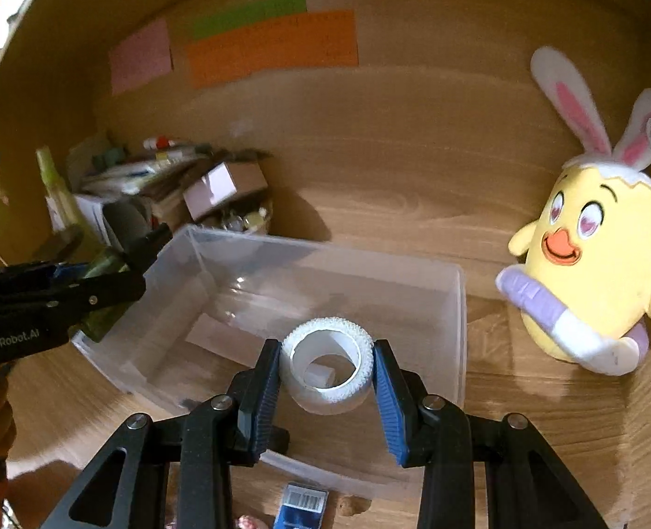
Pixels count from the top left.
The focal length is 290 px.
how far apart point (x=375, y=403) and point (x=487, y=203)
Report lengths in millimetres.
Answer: Around 233 mm.
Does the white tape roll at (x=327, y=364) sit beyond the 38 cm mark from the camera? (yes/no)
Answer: No.
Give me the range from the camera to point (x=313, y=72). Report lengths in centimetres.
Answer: Around 24.8 cm.
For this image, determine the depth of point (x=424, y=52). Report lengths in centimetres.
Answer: Around 20.3 cm.
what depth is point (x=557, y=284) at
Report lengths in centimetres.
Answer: Around 16.1 cm.
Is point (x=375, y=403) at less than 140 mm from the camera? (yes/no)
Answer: No.
